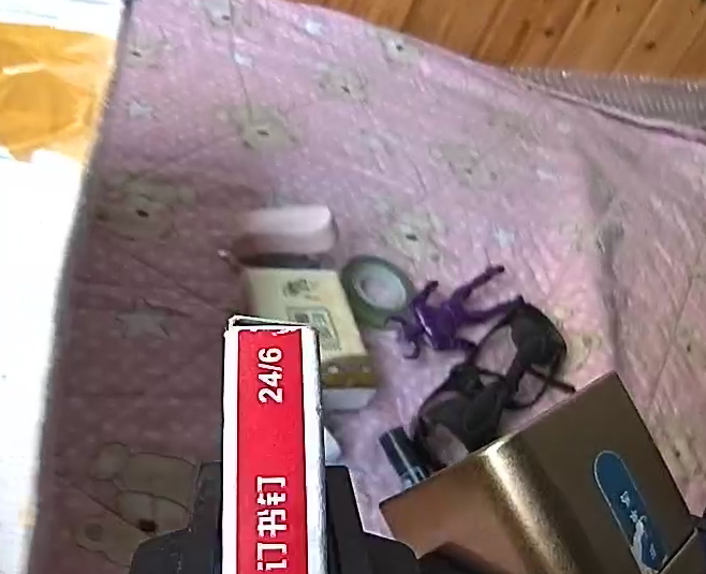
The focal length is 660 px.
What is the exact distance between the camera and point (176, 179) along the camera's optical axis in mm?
393

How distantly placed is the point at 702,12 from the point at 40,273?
793 mm

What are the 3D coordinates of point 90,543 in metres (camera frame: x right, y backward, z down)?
(-0.101, -0.232, 0.101)

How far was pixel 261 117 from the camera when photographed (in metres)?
0.475

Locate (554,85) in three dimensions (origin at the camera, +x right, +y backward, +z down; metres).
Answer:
(0.246, -0.751, -0.241)

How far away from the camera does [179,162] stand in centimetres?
40.5

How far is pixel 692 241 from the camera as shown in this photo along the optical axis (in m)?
0.646

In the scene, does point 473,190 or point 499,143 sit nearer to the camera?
point 473,190

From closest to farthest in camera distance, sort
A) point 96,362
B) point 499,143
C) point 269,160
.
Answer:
point 96,362
point 269,160
point 499,143

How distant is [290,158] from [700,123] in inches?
25.06

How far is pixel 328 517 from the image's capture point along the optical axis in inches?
3.91

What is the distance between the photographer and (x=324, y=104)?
523 millimetres

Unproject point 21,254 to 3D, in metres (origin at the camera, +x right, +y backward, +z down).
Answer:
(-0.167, -0.308, -0.018)

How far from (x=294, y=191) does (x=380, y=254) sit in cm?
6.9

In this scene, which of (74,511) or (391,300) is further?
(391,300)

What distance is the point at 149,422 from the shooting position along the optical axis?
0.280m

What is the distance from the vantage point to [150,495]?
256 millimetres

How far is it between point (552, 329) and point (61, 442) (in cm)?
28.8

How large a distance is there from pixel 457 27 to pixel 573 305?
0.385m

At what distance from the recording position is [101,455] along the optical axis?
0.851ft

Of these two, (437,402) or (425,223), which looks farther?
(425,223)

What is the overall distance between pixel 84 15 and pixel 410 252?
0.249m

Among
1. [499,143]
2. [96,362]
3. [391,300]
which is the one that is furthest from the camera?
[499,143]
